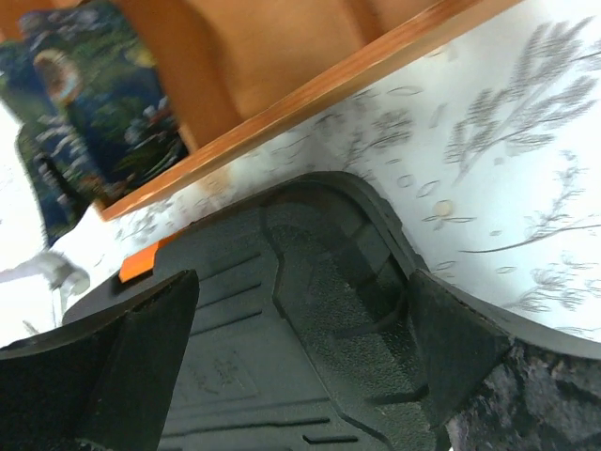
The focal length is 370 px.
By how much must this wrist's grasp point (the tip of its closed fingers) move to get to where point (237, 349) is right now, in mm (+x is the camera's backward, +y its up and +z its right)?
(-22, -37, -30)

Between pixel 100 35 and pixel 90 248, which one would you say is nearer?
pixel 100 35

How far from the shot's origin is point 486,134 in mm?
159

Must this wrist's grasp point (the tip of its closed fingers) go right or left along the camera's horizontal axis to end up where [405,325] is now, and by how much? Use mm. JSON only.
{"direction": "right", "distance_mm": 39}

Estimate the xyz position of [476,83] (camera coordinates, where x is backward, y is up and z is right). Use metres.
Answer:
(-0.154, 0.062, 0.073)

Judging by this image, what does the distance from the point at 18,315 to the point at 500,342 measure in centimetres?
50.1

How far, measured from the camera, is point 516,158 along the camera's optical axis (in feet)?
0.52

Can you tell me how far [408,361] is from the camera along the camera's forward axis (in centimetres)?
13.5

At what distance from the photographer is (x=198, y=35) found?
0.18m

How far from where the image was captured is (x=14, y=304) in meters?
0.41

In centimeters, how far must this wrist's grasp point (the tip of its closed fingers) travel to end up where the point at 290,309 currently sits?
1.6

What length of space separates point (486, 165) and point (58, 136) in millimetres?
192

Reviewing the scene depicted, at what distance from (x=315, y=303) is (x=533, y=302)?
0.368 ft

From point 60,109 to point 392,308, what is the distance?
142mm

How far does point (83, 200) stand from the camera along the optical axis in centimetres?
18.5

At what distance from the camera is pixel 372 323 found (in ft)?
0.45

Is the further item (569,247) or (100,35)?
(569,247)

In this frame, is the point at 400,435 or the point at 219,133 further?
the point at 219,133

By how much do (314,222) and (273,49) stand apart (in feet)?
0.31

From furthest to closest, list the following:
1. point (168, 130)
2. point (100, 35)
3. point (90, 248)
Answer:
point (90, 248) → point (168, 130) → point (100, 35)

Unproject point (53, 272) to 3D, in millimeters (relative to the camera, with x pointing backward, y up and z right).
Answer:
(-346, -40, -238)

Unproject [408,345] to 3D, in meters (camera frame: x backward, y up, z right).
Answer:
(-0.136, -0.043, 0.039)

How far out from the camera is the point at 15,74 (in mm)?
152

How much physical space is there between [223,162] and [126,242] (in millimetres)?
137

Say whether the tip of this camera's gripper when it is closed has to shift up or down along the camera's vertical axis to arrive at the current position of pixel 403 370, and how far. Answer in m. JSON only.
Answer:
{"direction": "down", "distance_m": 0.034}

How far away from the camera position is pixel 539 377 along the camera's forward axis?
6.5 cm

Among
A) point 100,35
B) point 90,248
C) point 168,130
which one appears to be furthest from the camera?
point 90,248
